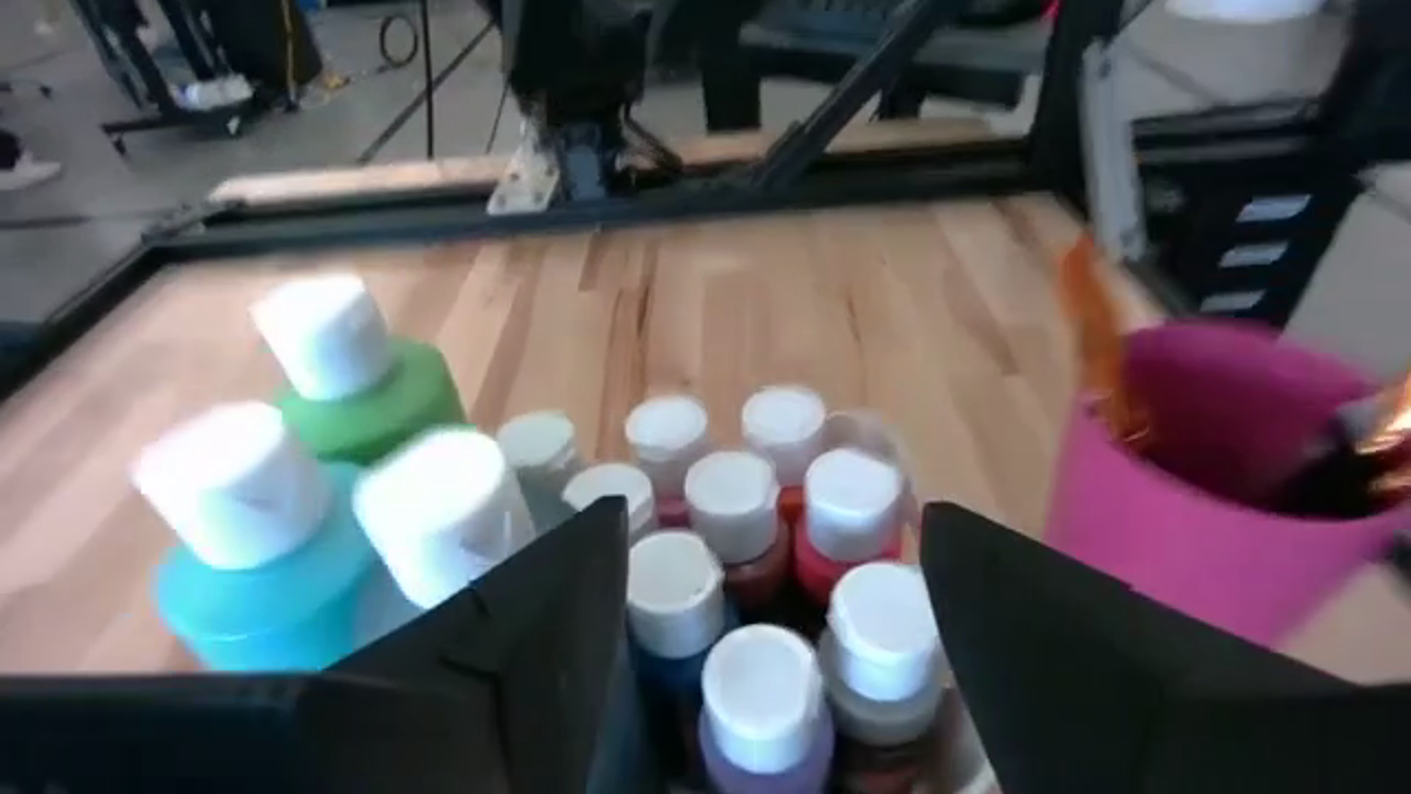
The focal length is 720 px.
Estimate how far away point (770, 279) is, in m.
0.491
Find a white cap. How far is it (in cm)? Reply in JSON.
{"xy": [232, 484], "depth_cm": 13.3}
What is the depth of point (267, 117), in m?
3.643
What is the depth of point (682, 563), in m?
0.186
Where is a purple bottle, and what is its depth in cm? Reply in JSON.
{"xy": [766, 724], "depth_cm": 15.5}
